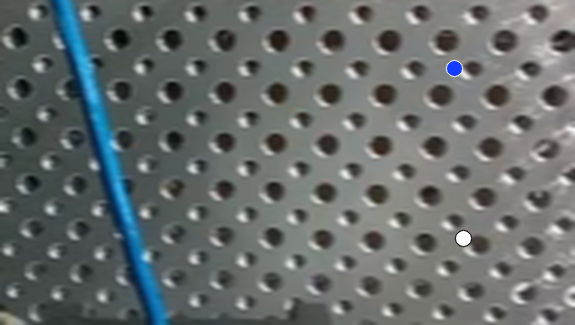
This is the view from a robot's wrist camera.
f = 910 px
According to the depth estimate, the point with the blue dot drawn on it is 0.348 m from the camera.
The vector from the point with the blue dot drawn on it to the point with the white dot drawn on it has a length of 0.068 m.
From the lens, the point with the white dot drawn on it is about 0.370 m away.
